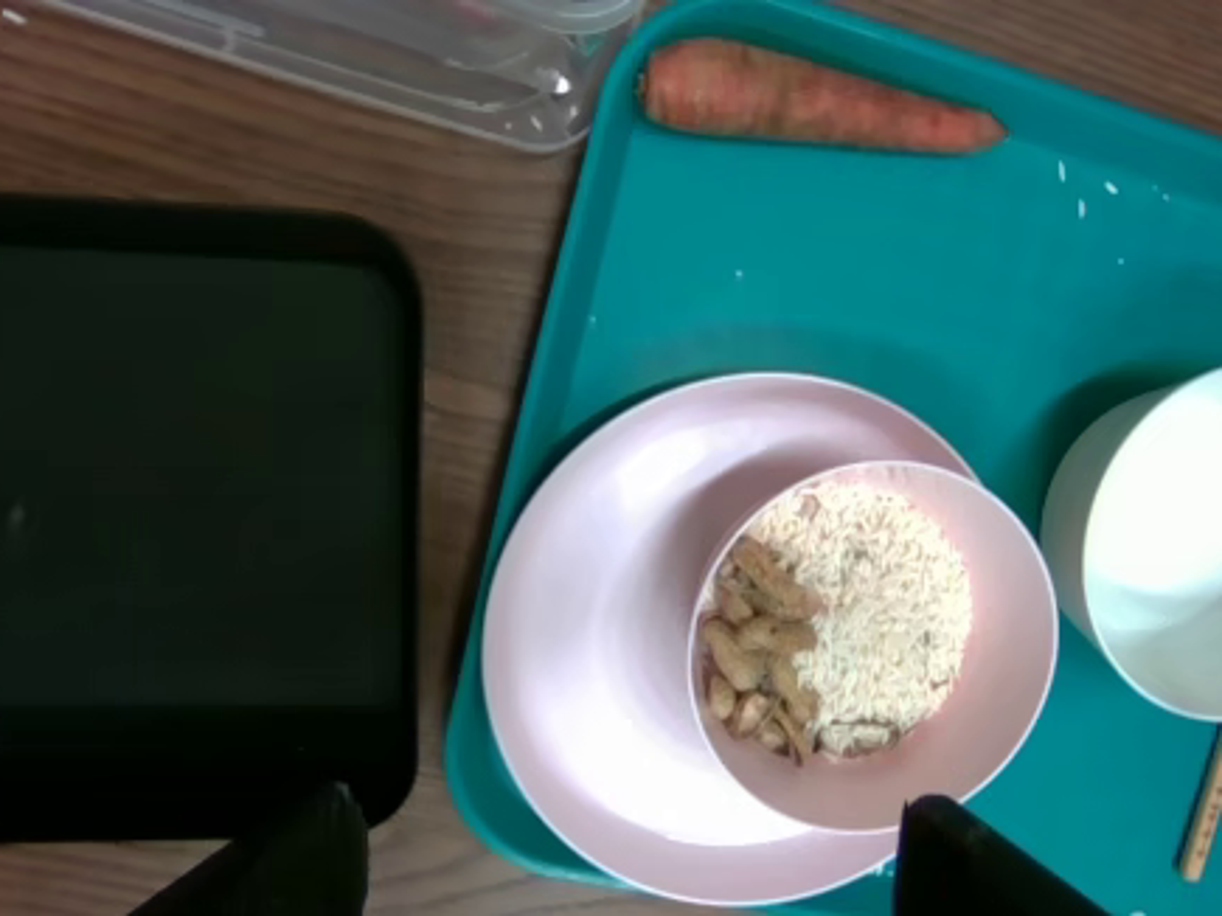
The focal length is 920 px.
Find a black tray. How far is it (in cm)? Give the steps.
Pixel: (80, 394)
Endpoints: (77, 203), (77, 838)
Size in pixels = 838 - 203 = 635 px
Real size ≈ 20.1 cm
Distance from the camera = focal length · real size / size in pixels = 920 · 20.1 / 635 = 29.1 cm
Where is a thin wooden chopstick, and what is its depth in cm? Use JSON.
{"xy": [1209, 810], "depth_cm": 35.8}
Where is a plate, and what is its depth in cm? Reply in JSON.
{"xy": [661, 481], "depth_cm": 30.3}
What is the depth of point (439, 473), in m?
0.308
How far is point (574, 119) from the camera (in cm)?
29.0
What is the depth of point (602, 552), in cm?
30.6
